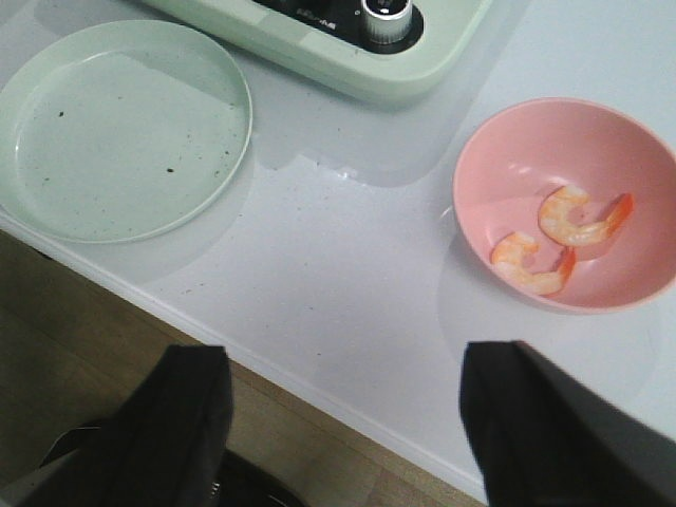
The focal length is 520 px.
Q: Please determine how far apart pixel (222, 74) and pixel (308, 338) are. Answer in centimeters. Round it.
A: roughly 21 cm
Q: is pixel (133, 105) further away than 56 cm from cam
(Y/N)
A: N
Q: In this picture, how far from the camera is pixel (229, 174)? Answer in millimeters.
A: roughly 347 mm
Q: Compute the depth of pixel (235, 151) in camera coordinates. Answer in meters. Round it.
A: roughly 0.37 m
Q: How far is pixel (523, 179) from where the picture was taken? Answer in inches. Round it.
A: roughly 14 in
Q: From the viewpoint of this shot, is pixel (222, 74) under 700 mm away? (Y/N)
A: Y
